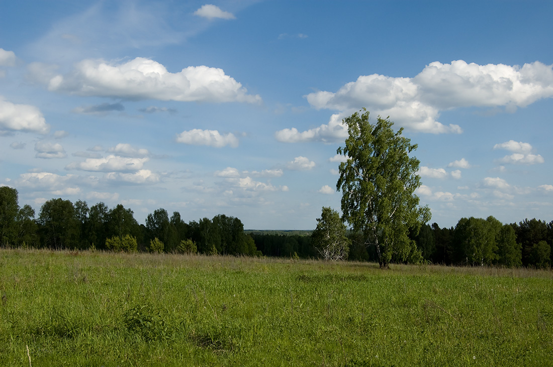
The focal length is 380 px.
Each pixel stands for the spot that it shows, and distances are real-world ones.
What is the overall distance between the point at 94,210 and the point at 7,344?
6326 cm

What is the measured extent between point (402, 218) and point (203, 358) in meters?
21.3

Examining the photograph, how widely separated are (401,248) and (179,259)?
14.4 m

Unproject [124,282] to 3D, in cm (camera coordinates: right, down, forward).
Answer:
(-439, 286, 1109)

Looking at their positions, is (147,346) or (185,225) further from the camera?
(185,225)

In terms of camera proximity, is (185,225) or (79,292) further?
(185,225)

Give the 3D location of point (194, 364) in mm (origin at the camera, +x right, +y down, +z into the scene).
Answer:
(-1179, 2611, 5547)

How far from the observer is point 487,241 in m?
50.7

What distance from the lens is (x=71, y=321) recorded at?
22.9ft

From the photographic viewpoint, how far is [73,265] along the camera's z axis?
14062 millimetres

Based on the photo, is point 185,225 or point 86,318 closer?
point 86,318

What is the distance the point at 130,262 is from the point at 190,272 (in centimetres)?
416

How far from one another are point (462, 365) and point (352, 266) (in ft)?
61.2

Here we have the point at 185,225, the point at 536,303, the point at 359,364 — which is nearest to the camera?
the point at 359,364

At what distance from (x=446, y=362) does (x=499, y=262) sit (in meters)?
55.7

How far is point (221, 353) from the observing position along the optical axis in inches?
234

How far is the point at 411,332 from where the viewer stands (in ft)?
24.4

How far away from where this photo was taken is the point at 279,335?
6.96 metres

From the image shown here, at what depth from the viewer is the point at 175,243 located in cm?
6788

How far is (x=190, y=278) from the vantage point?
12.2 metres

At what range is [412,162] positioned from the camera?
25703mm

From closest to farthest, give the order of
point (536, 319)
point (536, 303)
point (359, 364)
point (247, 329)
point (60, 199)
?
point (359, 364), point (247, 329), point (536, 319), point (536, 303), point (60, 199)

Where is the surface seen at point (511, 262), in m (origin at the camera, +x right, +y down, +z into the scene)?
(30.67, 10.32, 50.28)
